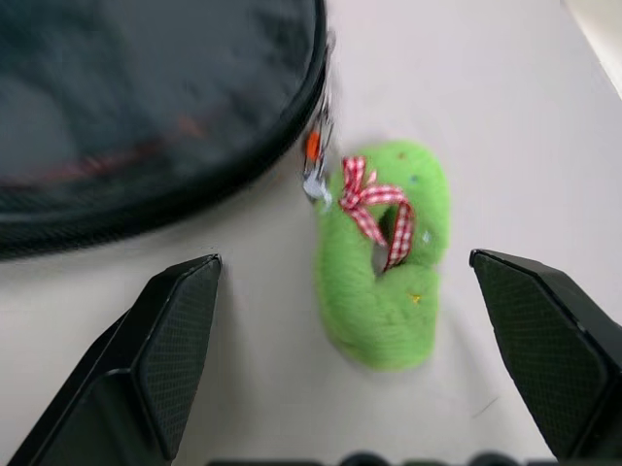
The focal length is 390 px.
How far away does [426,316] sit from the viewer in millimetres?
113

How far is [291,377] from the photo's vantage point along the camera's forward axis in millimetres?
105

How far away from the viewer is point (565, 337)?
6.6cm

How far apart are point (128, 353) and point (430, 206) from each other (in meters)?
0.095

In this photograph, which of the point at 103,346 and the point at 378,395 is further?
the point at 378,395

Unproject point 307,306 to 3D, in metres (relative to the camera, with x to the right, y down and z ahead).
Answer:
(0.001, 0.022, 0.116)

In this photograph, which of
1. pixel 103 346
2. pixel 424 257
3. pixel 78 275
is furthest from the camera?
pixel 424 257

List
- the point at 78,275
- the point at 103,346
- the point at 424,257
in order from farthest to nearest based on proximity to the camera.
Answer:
1. the point at 424,257
2. the point at 78,275
3. the point at 103,346

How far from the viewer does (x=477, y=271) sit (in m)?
0.100

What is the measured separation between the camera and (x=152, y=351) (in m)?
0.063

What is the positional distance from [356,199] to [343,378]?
53mm

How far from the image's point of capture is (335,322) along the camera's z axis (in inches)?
4.15

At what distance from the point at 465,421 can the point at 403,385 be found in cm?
2.1

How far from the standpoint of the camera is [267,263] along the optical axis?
0.113m

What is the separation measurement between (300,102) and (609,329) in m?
0.093

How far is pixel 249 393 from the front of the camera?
0.321 ft

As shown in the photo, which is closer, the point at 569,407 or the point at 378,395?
the point at 569,407

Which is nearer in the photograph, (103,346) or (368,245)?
(103,346)

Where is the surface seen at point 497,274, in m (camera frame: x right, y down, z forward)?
(0.046, 0.010, 0.091)

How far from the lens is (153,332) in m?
0.065

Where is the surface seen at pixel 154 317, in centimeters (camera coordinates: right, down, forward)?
(-2.7, 1.5, 6.7)

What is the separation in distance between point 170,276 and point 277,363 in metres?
0.043
